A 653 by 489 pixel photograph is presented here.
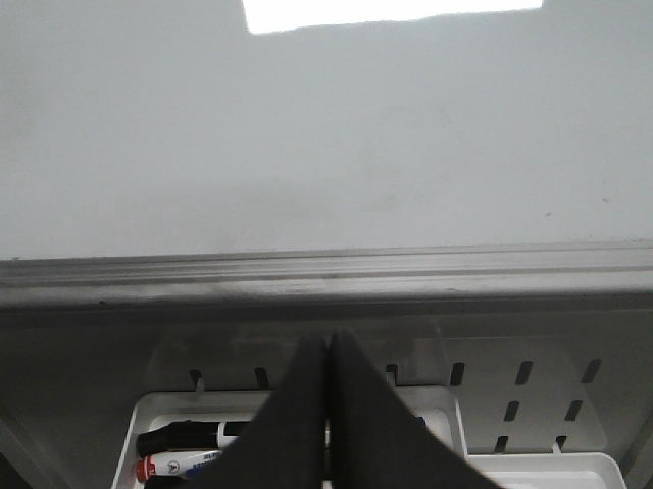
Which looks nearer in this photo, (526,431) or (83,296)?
(83,296)

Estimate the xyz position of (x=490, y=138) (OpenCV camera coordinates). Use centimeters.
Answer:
(6.3, -3.8, 19.7)

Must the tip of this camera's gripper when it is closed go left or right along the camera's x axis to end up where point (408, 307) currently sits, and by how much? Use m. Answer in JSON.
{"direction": "right", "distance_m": 0.030}

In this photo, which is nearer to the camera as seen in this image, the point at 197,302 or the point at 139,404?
the point at 197,302

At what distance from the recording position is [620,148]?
7.62 inches

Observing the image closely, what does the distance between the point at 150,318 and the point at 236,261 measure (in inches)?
1.66

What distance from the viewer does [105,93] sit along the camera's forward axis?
20.8cm

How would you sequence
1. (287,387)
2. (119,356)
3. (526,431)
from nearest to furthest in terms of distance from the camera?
(287,387)
(119,356)
(526,431)

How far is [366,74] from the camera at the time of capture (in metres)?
0.203

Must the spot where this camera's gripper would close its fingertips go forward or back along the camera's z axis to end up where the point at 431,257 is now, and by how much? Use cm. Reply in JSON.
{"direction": "forward", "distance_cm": 7.4}

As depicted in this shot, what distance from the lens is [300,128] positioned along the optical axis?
0.203 meters

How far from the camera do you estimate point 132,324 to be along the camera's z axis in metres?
0.205

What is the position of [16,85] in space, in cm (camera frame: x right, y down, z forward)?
(-13.0, -6.2, 20.9)

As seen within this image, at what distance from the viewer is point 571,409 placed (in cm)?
32.6

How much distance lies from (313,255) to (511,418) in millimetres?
220

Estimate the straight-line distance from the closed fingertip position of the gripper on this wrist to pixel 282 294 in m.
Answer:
0.077

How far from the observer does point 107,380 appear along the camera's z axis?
1.028 ft

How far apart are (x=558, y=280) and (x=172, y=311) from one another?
147mm

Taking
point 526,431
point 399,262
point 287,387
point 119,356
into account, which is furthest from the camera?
point 526,431

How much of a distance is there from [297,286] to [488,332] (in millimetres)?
124

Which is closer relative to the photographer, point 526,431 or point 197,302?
point 197,302

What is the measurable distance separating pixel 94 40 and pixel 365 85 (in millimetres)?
115

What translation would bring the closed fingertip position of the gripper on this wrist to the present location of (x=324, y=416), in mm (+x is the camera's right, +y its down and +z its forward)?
(-2, -1, -34)

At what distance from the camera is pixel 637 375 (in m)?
0.298

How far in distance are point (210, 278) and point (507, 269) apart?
113 mm

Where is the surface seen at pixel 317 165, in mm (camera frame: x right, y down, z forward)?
(-5, -28, 201)

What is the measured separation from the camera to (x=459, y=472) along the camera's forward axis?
63 millimetres
